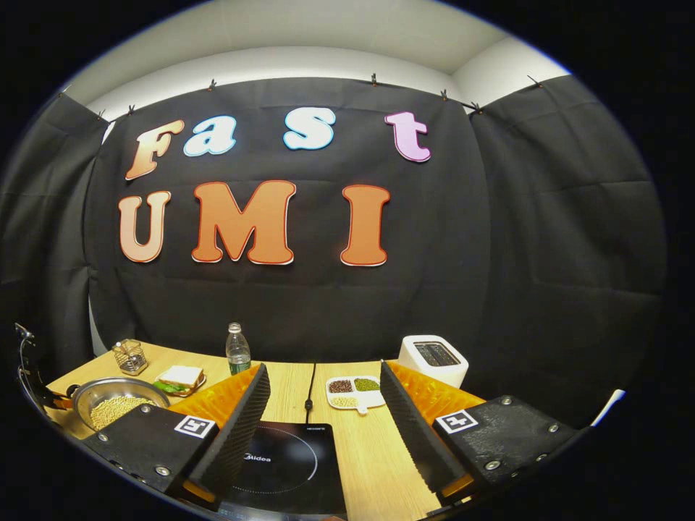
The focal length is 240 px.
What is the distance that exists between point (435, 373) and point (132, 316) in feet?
3.65

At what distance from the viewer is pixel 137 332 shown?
64.1cm

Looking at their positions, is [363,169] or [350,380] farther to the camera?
[363,169]

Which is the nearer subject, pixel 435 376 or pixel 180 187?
pixel 435 376

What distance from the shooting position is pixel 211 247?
2.226 feet

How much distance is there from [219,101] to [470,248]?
50.09 inches

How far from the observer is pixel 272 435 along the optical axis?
0.30 meters

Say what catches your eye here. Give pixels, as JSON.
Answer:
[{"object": "black glass induction cooktop", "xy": [289, 459]}]

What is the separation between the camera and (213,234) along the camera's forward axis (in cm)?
67.8

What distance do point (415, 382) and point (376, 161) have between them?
2.658ft

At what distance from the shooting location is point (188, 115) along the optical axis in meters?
0.63

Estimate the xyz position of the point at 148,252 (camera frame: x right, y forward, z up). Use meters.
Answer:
(-0.736, 0.630, 0.039)

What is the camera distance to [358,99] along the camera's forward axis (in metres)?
0.74

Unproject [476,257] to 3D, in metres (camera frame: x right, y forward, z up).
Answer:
(0.529, 0.839, 0.015)

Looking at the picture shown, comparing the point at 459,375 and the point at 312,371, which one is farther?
the point at 312,371

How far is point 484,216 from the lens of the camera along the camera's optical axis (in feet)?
2.75

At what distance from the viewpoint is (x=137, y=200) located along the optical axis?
0.60 metres

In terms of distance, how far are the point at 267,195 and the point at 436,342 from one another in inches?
27.87
